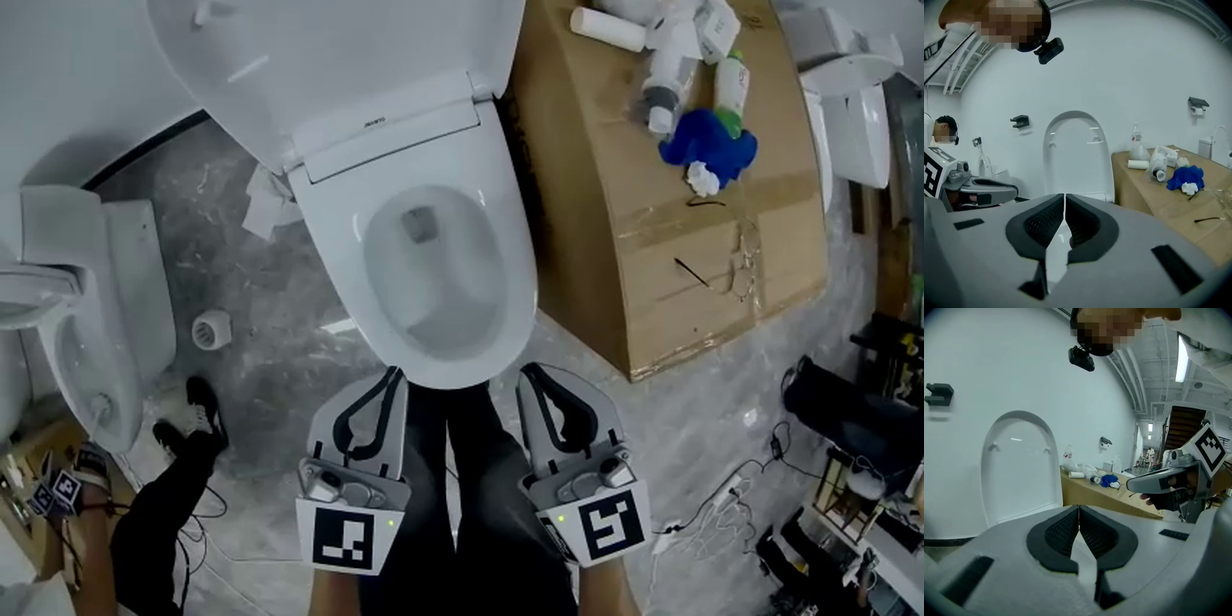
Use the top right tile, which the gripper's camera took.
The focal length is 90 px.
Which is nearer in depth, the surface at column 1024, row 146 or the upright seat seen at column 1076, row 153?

The upright seat seen at column 1076, row 153

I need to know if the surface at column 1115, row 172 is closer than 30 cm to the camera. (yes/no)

No

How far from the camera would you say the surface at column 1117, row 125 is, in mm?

658 mm

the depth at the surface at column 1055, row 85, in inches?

25 in

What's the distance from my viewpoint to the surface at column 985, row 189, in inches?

4 in

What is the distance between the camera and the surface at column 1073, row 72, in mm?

598 mm

